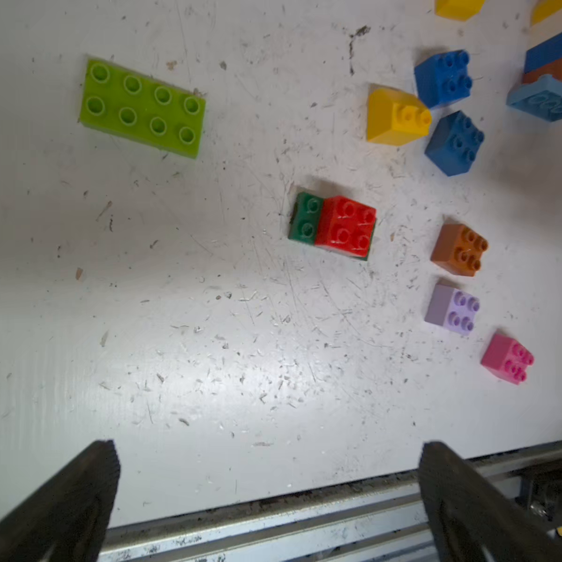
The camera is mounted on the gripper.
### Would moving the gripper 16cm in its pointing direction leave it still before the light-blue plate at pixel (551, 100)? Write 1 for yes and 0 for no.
1

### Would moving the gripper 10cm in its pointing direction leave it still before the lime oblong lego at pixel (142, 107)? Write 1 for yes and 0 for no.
1

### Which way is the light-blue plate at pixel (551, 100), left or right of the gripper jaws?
right

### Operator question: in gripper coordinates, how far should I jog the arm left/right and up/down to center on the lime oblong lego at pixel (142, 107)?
7.0cm to the left, 9.0cm up

